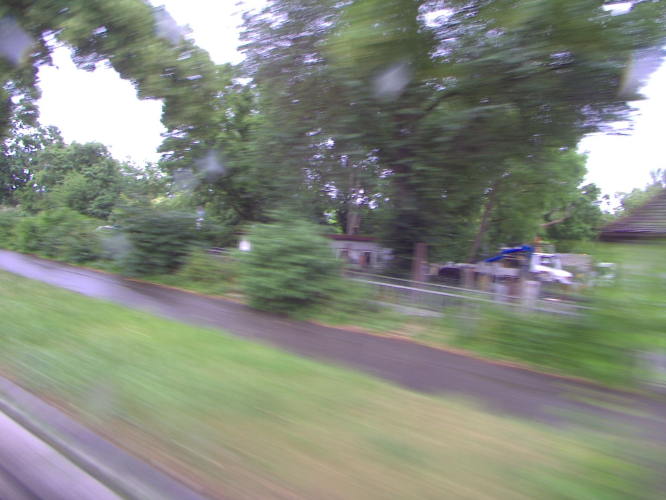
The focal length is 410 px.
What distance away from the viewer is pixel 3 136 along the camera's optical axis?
15.1 meters

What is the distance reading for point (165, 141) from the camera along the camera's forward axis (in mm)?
25340

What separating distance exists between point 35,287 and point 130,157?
180ft

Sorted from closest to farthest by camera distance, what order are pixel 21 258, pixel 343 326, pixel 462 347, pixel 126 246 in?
pixel 462 347 → pixel 343 326 → pixel 126 246 → pixel 21 258

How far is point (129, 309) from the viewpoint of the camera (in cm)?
622

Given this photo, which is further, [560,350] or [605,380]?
[560,350]

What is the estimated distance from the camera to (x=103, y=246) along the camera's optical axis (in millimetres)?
12229

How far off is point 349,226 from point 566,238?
1483 inches

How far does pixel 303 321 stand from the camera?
25.3 ft

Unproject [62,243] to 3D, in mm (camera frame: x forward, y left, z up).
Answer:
(13116, 8622, 207)

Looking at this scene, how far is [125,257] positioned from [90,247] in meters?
2.76

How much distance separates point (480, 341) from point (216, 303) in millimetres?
5490

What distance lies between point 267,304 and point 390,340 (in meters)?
2.76

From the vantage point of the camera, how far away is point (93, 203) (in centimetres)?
3675

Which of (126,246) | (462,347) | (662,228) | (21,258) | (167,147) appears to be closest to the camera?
(462,347)

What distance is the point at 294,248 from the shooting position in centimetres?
839

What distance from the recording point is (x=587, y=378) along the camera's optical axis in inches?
225

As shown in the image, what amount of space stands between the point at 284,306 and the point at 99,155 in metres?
44.2

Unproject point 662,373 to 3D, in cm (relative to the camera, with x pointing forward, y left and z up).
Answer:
(212, -172, -62)

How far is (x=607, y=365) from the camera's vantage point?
18.5 ft

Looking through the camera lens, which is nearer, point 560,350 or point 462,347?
point 560,350

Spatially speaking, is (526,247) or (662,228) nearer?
(662,228)

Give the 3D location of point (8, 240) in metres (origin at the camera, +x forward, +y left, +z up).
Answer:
(15.11, 11.89, 0.34)
